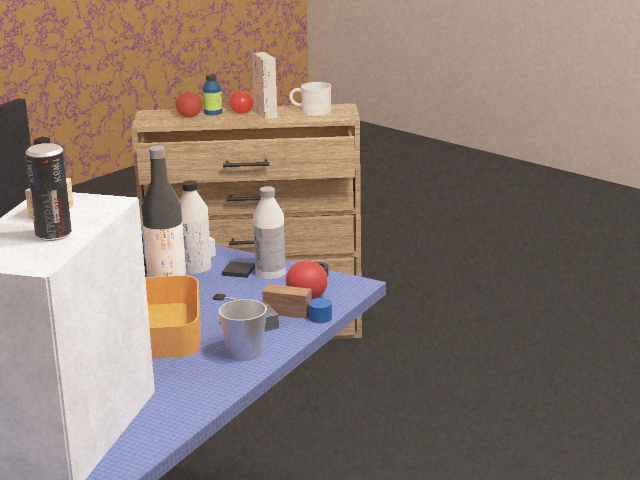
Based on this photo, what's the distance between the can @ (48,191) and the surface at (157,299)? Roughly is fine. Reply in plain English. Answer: 0.7 m
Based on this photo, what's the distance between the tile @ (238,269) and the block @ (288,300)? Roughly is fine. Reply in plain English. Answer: 0.2 m
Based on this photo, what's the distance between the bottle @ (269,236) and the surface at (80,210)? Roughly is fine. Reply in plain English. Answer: 0.6 m
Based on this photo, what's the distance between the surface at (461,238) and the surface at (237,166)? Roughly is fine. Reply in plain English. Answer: 1.3 m
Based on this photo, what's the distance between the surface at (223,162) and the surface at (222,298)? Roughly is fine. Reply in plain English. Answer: 1.1 m
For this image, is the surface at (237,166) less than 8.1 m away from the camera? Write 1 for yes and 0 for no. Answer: 1
